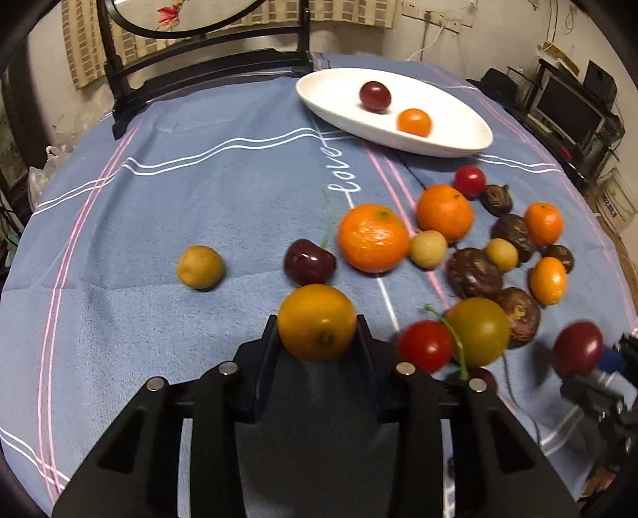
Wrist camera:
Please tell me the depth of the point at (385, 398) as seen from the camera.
Approximately 6.7cm.

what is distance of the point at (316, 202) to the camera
Approximately 17.6cm.

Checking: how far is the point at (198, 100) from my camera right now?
Approximately 29.8cm.

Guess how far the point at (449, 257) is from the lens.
Approximately 15.6cm.

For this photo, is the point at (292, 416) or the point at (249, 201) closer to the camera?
The point at (292, 416).

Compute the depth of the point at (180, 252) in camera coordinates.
Approximately 15.1cm.

